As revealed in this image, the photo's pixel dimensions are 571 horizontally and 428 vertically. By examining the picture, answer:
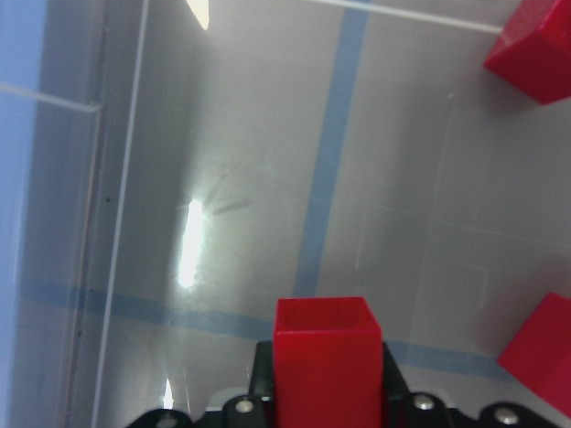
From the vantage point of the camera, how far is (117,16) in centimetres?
17.0

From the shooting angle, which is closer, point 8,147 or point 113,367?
point 8,147

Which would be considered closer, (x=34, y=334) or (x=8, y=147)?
(x=8, y=147)

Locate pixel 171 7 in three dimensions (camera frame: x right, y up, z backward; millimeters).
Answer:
(-46, 83, -170)

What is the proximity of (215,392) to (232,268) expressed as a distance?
0.174 feet

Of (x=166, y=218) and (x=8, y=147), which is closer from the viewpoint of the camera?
(x=8, y=147)

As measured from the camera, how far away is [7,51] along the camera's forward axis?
0.130 meters

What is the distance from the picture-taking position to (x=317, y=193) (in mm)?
178

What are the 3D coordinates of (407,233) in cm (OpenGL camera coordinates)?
(5.2, -0.8, -18.0)

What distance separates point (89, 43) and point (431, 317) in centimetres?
17.9

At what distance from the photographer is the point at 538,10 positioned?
14.3cm

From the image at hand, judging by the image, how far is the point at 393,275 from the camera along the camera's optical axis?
0.182 m

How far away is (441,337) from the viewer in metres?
0.184

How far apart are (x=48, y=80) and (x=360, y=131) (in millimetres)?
117

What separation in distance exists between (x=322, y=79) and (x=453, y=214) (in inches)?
3.10

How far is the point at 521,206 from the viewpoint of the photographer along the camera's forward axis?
0.178 meters

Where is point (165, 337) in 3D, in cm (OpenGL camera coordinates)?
(-5.2, -5.4, -18.4)

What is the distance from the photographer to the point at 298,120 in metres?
0.175

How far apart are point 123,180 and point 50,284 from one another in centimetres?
5.0

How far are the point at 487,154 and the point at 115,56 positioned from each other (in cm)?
15.8

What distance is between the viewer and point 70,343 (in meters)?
0.182
